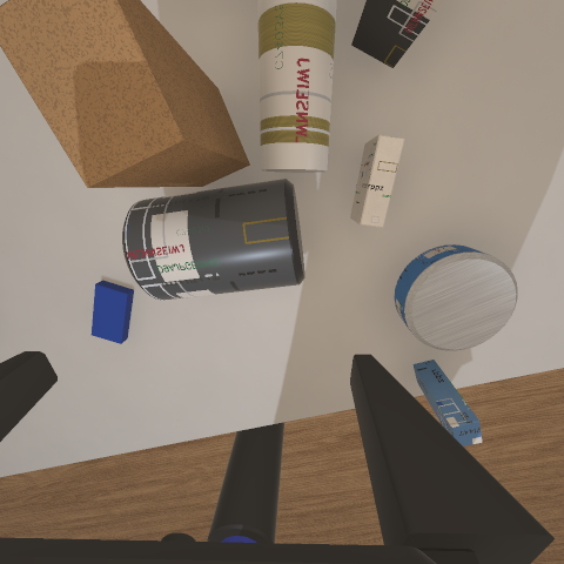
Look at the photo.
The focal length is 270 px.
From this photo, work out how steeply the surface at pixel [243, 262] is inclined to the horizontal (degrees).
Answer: roughly 12 degrees
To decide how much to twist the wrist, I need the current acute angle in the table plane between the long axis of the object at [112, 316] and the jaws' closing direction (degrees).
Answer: roughly 72 degrees
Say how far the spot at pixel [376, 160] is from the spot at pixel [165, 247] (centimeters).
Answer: roughly 14 cm
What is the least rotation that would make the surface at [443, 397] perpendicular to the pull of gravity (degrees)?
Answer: roughly 90 degrees
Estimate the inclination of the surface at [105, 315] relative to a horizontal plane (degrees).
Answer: roughly 0 degrees
